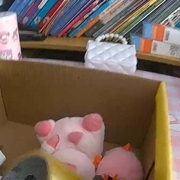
the spot at <101, 93> farther than the pink-and-white plush paw seen at <73, 137> by:
5.1 centimeters
distance from camera to the white quilted purse seen at <110, 55>:
50.4 centimeters
the spot at <65, 1> depth estimate:
58.3 centimeters
range to the spot at <19, 112>:
32.5 centimeters
front-most of the spot at <131, 69>, the spot at <128, 40>:
the spot at <131, 69>
the spot at <138, 61> distance to camera:
59.6 centimeters
the spot at <102, 46> distance from lens:
52.5 centimeters
spatial distance the pink-and-white plush paw seen at <73, 137> to the white quilted purse seen at <110, 55>:
31.7 centimeters
